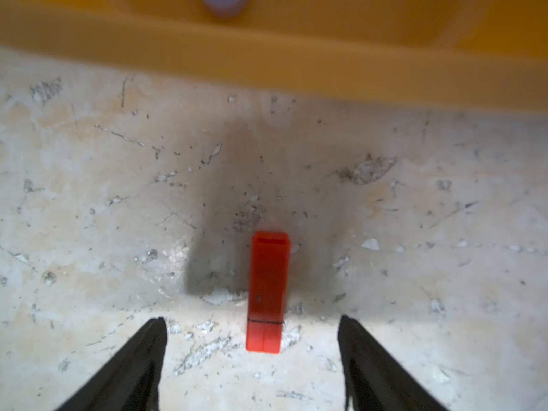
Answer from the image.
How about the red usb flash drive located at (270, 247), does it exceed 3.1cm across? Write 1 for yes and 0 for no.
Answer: 0
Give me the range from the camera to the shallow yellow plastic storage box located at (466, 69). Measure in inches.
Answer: about 3.4in
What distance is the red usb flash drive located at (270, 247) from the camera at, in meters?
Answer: about 0.098m
